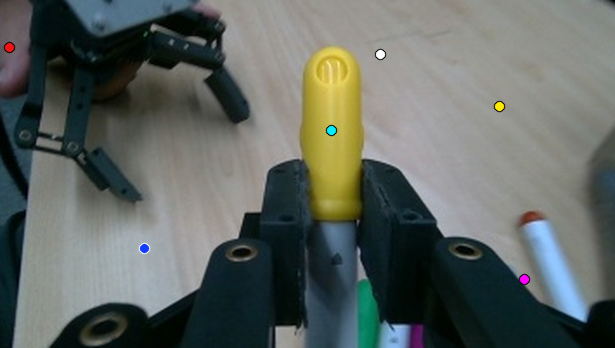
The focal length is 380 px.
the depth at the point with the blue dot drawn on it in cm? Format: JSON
{"result_cm": 22.1}
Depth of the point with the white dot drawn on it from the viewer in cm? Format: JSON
{"result_cm": 35.0}
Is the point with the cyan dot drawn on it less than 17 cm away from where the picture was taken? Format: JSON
{"result": true}
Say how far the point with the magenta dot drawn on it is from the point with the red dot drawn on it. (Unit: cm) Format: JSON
{"result_cm": 32.4}
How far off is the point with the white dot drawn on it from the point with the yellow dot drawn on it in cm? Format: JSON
{"result_cm": 11.4}
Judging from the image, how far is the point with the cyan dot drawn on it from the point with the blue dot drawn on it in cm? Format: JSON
{"result_cm": 16.9}
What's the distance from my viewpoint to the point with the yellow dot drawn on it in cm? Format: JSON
{"result_cm": 31.6}
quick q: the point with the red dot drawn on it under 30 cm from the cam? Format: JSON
{"result": true}
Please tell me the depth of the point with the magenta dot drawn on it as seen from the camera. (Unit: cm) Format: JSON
{"result_cm": 22.3}
